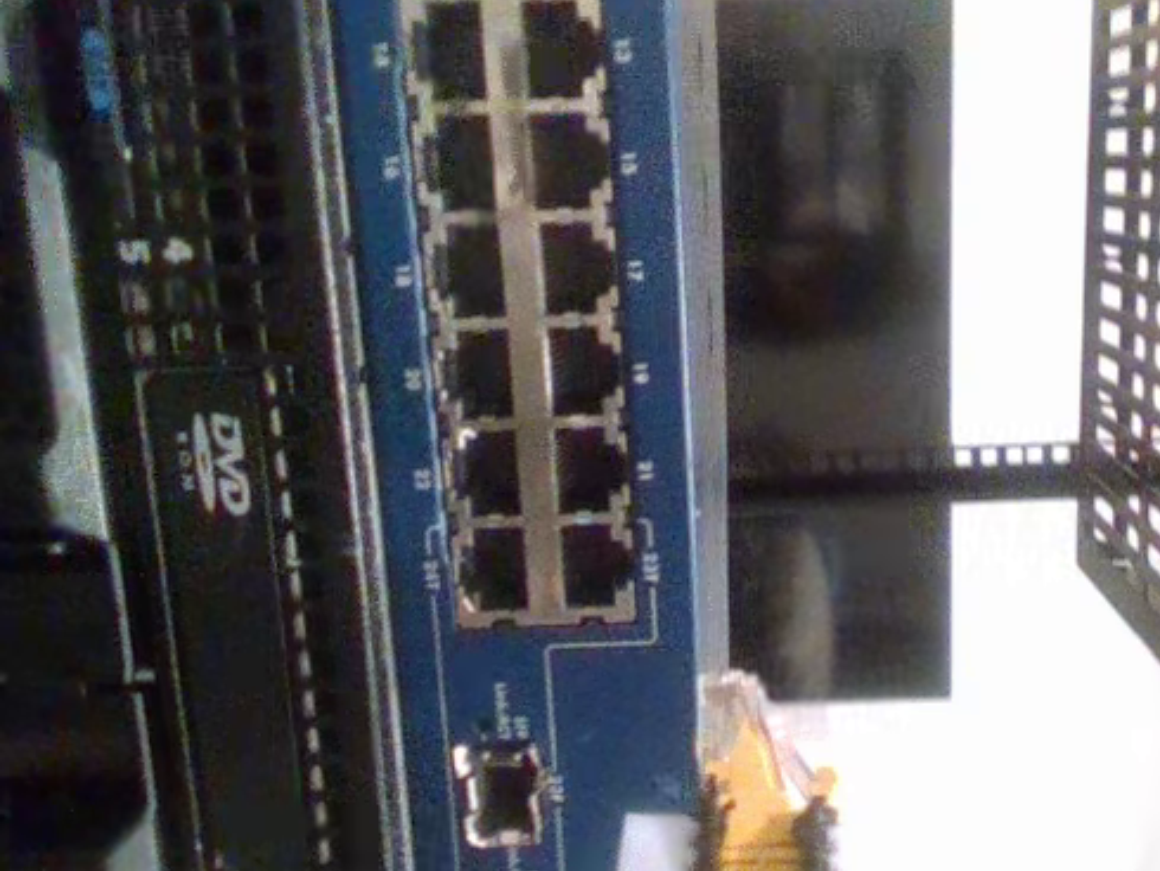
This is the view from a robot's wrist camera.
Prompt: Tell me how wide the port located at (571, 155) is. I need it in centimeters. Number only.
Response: 1.0

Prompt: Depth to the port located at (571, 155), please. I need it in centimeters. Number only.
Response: 19.4

